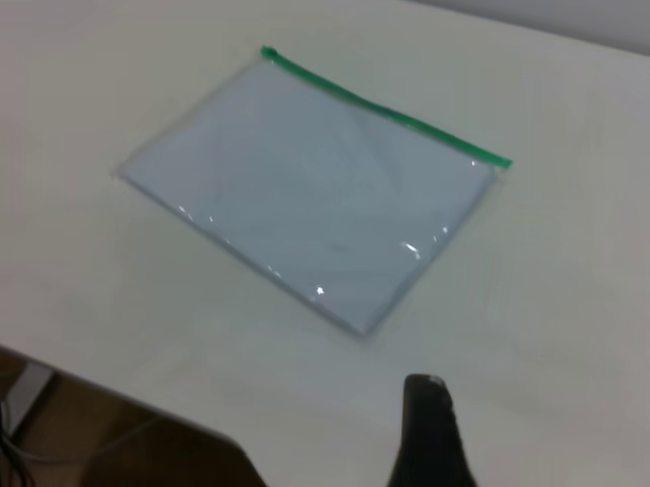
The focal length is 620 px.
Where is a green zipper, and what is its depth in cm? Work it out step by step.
Location: (269, 53)
Edge pixels: (261, 51), (508, 167)
Size in pixels = sqrt((508 - 261)**2 + (167 - 51)**2) = 273 px
Real size ~ 29.6 cm
Depth = focal length * real size / size in pixels = 620 * 29.6 / 273 = 67.2 cm
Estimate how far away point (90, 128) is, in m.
0.633
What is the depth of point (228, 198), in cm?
57.7
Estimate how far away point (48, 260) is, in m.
0.550
